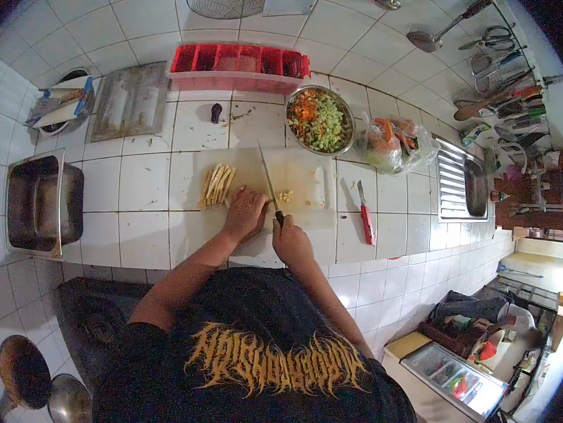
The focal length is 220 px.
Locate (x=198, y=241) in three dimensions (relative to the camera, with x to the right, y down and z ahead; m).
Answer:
(-0.207, 0.074, 0.508)

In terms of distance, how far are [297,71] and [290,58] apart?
0.148ft

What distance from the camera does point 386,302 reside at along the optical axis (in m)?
1.778

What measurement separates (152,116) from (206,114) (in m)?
0.154

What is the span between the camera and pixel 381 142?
1.808ft

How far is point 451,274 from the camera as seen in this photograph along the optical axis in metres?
2.135

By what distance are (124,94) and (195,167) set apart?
1.118ft

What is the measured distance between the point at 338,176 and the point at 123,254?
0.652 meters

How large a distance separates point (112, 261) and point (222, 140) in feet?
1.501

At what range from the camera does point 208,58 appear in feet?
1.463

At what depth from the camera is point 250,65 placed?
19.00 inches

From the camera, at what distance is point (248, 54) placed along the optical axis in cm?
46.9

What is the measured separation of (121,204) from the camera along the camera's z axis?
1.532 feet

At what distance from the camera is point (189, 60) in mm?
430

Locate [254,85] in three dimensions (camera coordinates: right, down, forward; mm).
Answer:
(-74, -371, 557)

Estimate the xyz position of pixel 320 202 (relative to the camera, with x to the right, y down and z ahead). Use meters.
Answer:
(0.108, -0.025, 0.599)

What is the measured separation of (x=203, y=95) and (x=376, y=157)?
53.1 cm

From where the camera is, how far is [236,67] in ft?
1.562
